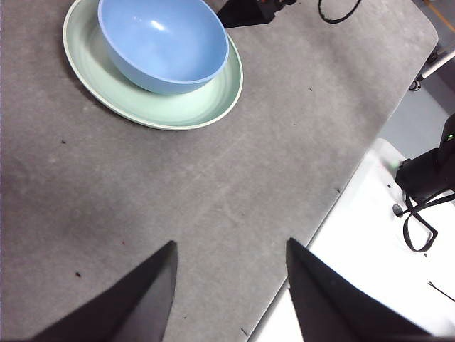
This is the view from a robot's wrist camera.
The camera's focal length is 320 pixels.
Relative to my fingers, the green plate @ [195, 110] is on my left.
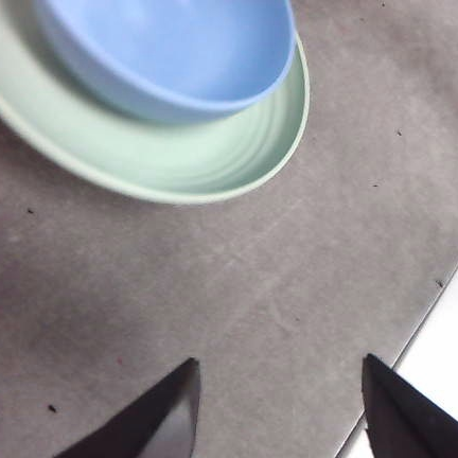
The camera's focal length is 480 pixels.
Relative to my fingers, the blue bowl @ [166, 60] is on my left.
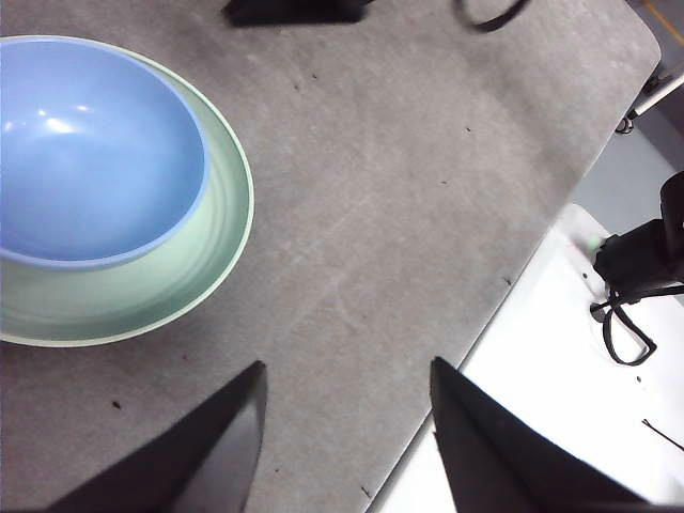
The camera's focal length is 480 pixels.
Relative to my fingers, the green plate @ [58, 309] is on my left.
